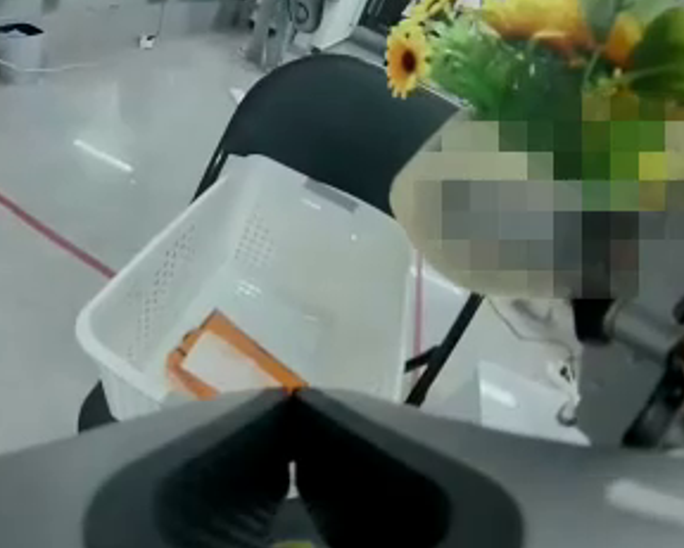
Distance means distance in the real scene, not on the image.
1. What's the distance between point (112, 394) and point (312, 304)?
13.8 inches
2. What's the camera depth reading for point (271, 281)?
23.1 inches
3. Which of point (162, 349) and point (312, 304) is at the front, depth-wise?
point (162, 349)
4. Please tell me the depth of point (96, 302) as seen from the camera.
9.2 inches
